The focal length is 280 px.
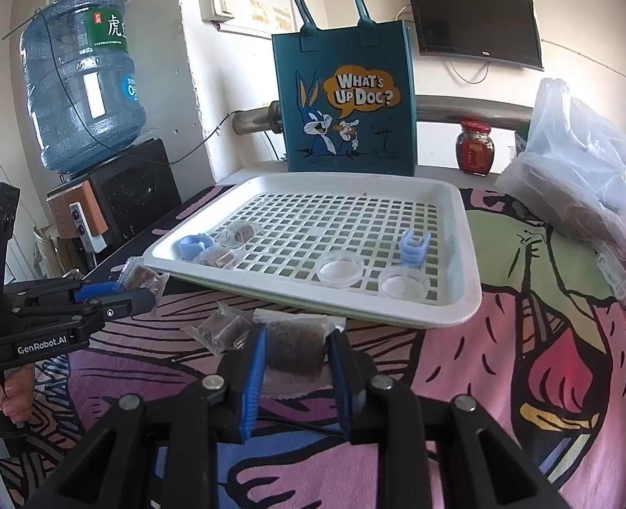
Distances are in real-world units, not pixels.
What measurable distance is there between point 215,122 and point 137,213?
0.266 metres

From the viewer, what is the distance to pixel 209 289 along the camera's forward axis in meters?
0.259

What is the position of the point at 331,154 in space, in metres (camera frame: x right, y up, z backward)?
(0.037, 0.192, -0.516)

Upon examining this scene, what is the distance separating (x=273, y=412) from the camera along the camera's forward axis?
0.149 m

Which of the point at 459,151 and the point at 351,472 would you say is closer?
the point at 351,472

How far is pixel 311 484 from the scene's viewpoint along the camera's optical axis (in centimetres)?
10.9

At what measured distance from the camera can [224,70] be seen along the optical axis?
54.6 centimetres

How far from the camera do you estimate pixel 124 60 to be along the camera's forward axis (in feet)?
1.187

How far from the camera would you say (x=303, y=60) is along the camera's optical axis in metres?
0.432

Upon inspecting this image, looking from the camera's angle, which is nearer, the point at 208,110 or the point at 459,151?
the point at 459,151

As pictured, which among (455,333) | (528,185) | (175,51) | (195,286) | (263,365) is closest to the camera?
(263,365)

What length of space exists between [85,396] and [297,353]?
0.197 metres

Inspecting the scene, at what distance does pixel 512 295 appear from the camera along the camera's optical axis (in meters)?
0.199

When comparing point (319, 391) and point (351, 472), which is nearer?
point (351, 472)

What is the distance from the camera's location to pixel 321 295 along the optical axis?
18.1cm

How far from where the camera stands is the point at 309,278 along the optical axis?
23.7 centimetres

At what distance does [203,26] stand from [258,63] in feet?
0.809

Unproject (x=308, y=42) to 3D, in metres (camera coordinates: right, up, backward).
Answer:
(-0.002, 0.392, -0.412)

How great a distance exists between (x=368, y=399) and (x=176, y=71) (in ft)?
2.159

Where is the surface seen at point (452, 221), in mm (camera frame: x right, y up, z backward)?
(142, 33, -259)

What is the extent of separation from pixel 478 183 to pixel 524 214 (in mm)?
134

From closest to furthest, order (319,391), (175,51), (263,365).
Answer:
(263,365)
(319,391)
(175,51)

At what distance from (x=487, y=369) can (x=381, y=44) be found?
491mm
